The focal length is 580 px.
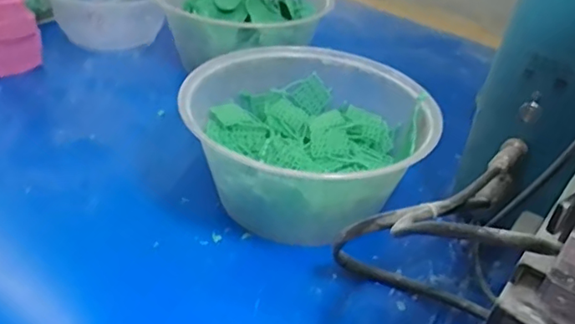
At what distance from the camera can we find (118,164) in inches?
16.92

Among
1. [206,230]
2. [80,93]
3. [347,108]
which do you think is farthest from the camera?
[80,93]

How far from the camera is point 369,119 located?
1.385 ft

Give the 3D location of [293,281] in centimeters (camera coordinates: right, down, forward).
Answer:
(0.4, 7.3, 34.9)

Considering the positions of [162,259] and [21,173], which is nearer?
[162,259]

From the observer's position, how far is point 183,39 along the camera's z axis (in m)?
0.542

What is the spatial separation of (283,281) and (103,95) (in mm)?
264

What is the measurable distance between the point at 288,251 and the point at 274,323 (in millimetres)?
59

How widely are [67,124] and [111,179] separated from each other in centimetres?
8.6

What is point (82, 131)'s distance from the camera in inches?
18.17

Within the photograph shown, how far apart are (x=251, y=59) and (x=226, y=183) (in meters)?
0.107

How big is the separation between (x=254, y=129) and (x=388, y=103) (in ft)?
0.368

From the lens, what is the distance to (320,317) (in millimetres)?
329

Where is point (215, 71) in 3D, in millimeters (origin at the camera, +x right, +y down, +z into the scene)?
(-51, -64, 409)

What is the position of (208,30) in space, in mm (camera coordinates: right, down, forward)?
(-71, -118, 516)

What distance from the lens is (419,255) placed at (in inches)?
14.78

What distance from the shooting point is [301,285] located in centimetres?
34.7

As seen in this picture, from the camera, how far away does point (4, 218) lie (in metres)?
0.371

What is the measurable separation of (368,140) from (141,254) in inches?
6.95

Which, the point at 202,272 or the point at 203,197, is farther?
the point at 203,197

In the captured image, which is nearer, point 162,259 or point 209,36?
point 162,259

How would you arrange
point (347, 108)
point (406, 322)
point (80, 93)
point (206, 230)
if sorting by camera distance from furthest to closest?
1. point (80, 93)
2. point (347, 108)
3. point (206, 230)
4. point (406, 322)

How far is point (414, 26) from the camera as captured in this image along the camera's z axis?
2.325 feet
